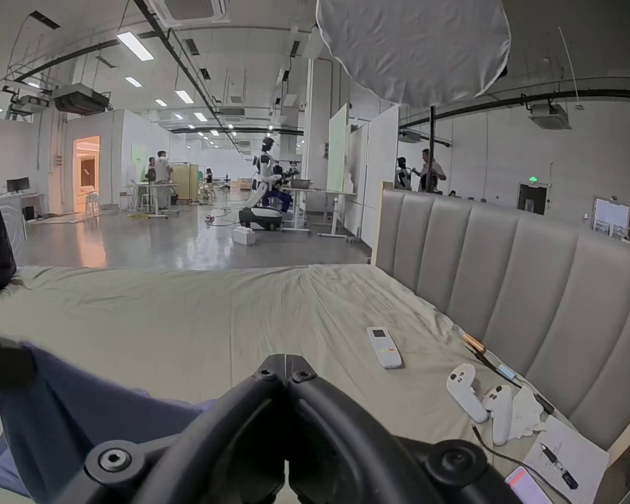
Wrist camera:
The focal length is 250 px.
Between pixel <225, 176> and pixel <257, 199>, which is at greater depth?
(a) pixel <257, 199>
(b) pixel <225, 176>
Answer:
b
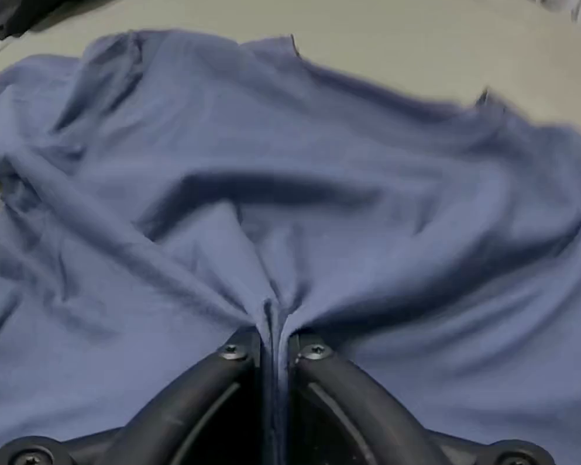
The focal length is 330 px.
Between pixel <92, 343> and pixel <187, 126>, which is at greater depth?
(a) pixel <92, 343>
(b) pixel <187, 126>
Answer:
b
